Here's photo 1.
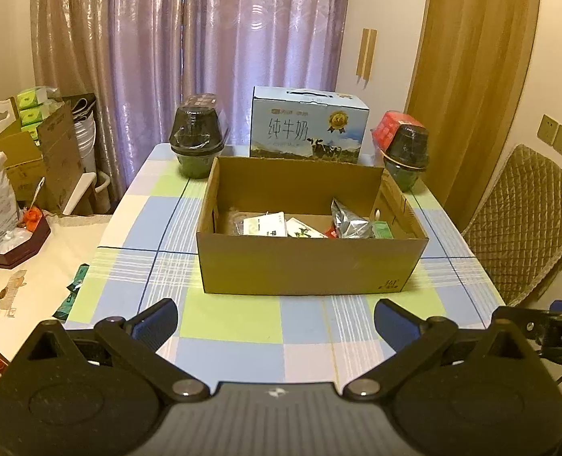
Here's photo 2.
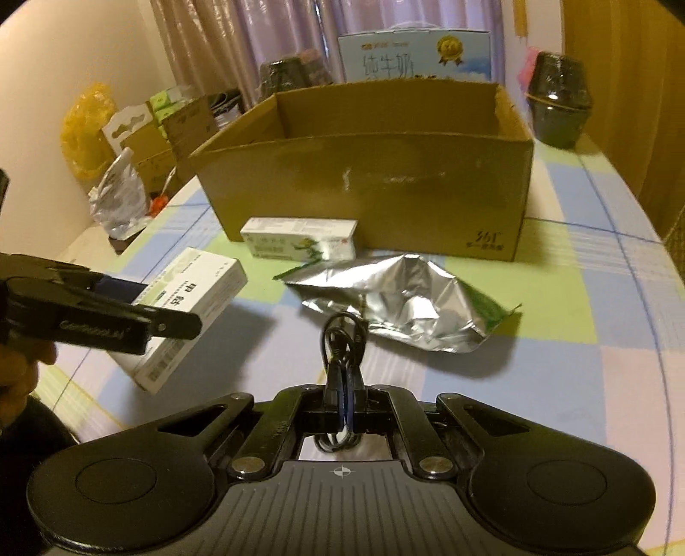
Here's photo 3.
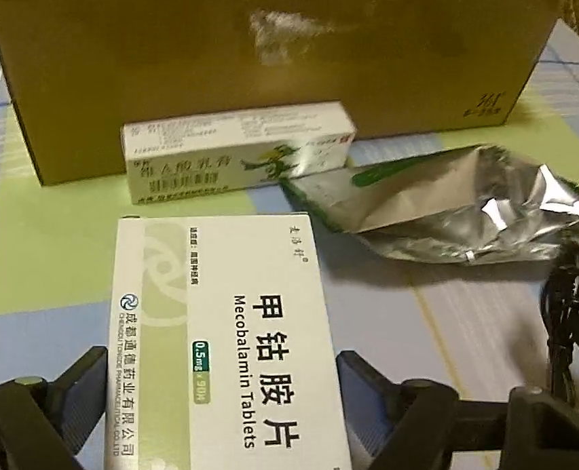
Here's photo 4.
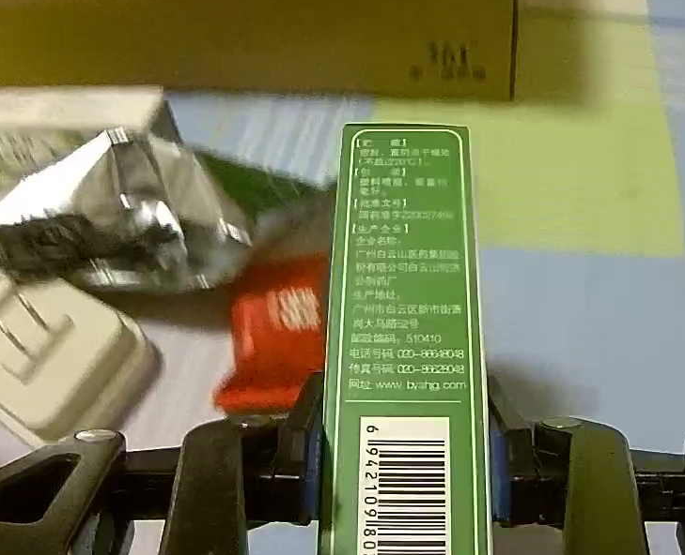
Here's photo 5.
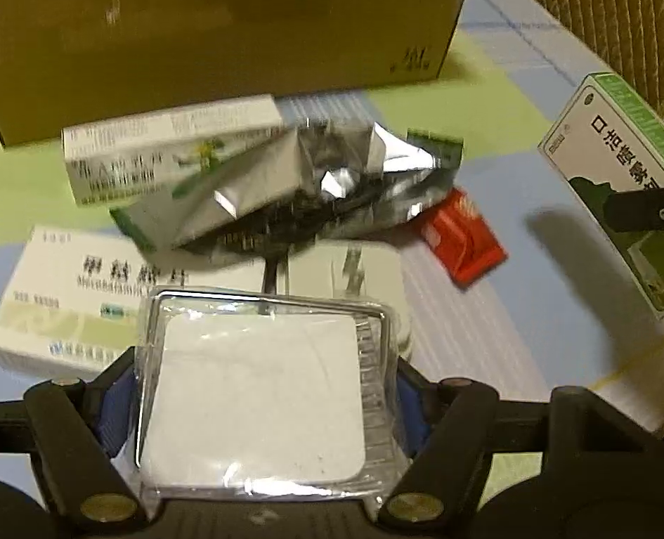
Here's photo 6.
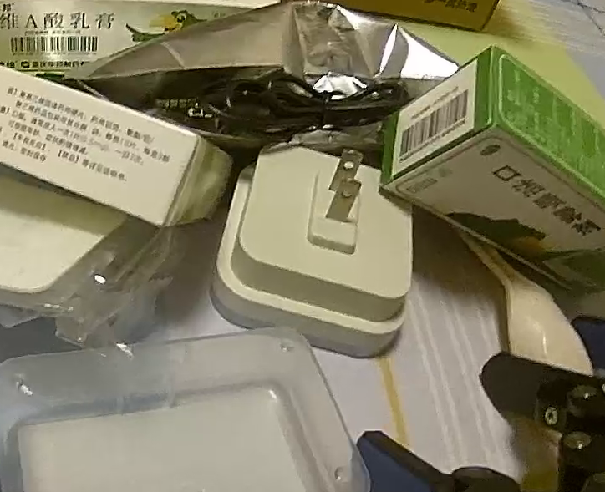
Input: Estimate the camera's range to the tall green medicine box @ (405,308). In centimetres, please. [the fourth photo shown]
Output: It's about 12.6cm away.
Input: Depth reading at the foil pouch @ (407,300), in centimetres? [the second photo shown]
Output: I'd say 23.3cm.
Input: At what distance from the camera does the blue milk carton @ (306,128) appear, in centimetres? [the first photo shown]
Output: Approximately 67.9cm.
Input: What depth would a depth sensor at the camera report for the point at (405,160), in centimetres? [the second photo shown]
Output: Estimated at 24.0cm.
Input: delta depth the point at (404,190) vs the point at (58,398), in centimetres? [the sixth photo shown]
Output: The point at (404,190) sits 6.1cm further back.
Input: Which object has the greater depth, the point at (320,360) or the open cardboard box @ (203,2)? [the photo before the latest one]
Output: My answer is the open cardboard box @ (203,2).
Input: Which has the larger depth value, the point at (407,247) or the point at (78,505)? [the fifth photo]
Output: The point at (407,247).
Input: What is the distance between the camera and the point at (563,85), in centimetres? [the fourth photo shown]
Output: That's 34.0cm.
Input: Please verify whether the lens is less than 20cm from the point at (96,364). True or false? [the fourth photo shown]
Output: False.
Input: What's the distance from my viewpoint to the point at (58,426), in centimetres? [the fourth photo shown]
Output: Around 23.7cm.
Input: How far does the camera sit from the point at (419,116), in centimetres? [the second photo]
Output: 39.0cm or so.
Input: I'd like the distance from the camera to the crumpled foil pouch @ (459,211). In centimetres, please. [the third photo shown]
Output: 24.7cm from the camera.
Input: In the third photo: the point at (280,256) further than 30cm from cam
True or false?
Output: False.
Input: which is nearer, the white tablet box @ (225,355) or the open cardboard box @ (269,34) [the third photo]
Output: That's the white tablet box.
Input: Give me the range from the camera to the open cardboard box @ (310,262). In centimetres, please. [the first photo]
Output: 42.2cm from the camera.
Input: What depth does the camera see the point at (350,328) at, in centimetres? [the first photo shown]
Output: 43.4cm or so.
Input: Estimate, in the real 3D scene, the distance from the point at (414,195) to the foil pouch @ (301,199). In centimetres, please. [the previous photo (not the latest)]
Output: They're about 6.3cm apart.
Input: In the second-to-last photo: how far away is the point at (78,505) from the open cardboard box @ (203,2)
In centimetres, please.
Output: roughly 28.2cm
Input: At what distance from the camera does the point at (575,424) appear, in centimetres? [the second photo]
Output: I'd say 17.1cm.
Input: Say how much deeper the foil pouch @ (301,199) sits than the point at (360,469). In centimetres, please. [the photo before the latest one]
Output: It's 13.4cm farther away.
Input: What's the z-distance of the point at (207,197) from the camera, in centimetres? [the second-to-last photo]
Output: The depth is 24.1cm.
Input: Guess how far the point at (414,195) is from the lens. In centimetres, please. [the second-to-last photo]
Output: I'd estimate 27.8cm.
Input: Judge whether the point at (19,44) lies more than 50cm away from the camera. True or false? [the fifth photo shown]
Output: False.
